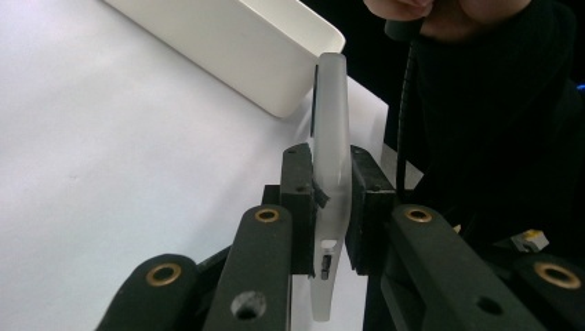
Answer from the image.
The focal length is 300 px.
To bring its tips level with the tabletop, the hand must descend 14 cm.
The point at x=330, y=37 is 8 cm above the tabletop.
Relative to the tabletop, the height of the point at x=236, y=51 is 5 cm.
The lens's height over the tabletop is 21 cm.
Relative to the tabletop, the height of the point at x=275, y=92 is 3 cm.
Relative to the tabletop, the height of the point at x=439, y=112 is 12 cm.
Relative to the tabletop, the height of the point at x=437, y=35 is 17 cm.
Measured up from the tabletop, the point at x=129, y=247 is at 0 cm.
